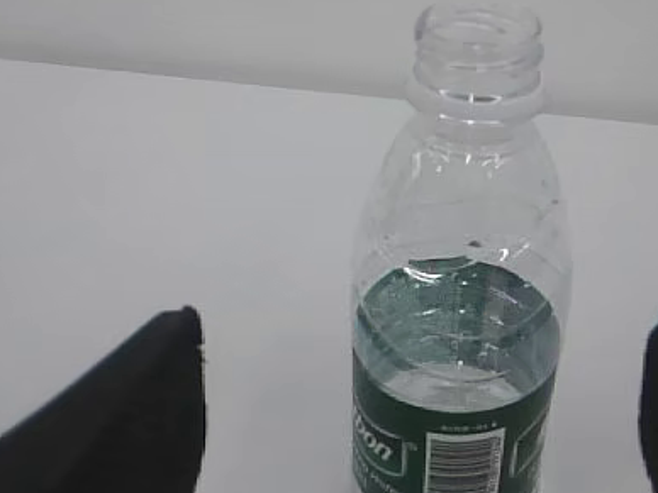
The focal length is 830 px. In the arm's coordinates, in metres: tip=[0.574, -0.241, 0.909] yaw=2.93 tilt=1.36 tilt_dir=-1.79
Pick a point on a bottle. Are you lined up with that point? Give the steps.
Bottle: at (462, 363)
Spot straight below the gripper: below the image
Offset right in the image ≈ 0.017 m
Offset up in the image ≈ 0.056 m
Image right, in the arm's axes = (cos(yaw), sin(yaw)) = (cos(2.93), sin(2.93)) = (-0.978, 0.210)
Image up, in the arm's axes = (-sin(yaw), cos(yaw)) = (-0.210, -0.978)
Move = offset right · image right + offset up · image up = 0.017 · (-0.978, 0.210) + 0.056 · (-0.210, -0.978) = (-0.028, -0.051) m
Target = tip + move = (0.574, -0.241) + (-0.028, -0.051) = (0.546, -0.292) m
Distance to move = √((-0.028)² + (-0.051)²) = 0.058 m
Lined up (within 0.02 m)? 0.058 ≥ 0.02, so no
